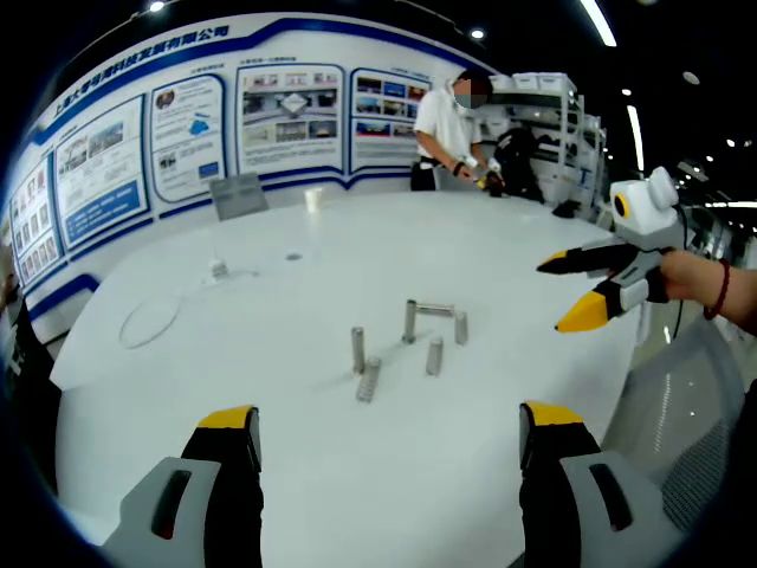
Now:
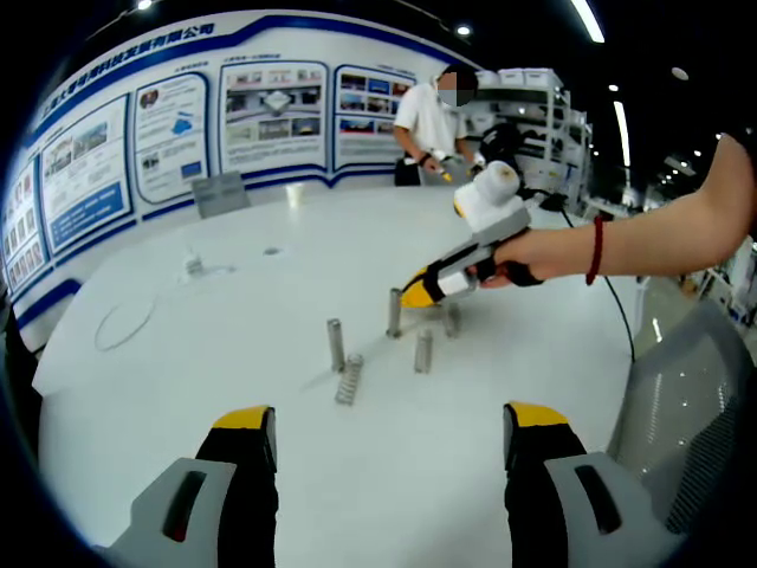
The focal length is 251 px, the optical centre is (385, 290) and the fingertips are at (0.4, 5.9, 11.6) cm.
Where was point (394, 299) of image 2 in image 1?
[410, 309]
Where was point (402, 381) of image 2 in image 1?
[415, 383]
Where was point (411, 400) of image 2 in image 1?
[423, 400]
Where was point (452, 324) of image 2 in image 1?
[461, 331]
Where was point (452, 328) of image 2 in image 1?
[461, 335]
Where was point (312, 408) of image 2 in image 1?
[333, 407]
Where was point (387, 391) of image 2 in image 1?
[402, 391]
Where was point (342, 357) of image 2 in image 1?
[363, 360]
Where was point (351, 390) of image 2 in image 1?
[370, 390]
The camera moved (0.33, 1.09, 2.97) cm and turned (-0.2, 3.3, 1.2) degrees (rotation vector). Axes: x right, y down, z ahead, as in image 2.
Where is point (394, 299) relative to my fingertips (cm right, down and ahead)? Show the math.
Same point in image 1: (410, 309)
Lens distortion: small
Without the rotation = (410, 309) rotated by (0.2, -3.3, -1.2) degrees = (396, 308)
Shift in y = 308 − 299 = 9 px, too small to triangulate
Depth ≈ 25.2 cm
Right of the camera = (x − centre x) × depth / focal length = (394 − 385) × 25.2 / 251 = 0.9 cm
Down from the camera = (y − centre y) × depth / focal length = (299 − 290) × 25.2 / 251 = 0.9 cm
Offset = (right, down, depth) − fingertips = (0.9, 0.9, 25.2) − (0.4, 5.9, 11.6) = (0.5, -5.0, 13.6) cm
Between the fingers? no
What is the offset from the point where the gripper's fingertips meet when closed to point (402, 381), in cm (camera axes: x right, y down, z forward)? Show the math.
Same point in image 1: (415, 383)
Lens distortion: small
Without the rotation = (415, 383) rotated by (0.2, -3.3, -1.2) degrees = (402, 381)
Shift in x = 402 − 402 = 0 px, too small to triangulate
Depth ≈ 22.4 cm
Right of the camera ≈ 1.6 cm
Down from the camera ≈ 8.5 cm
Offset = (right, down, depth) − fingertips = (1.6, 8.5, 22.4) − (0.4, 5.9, 11.6) = (1.2, 2.6, 10.8) cm
Between the fingers? no
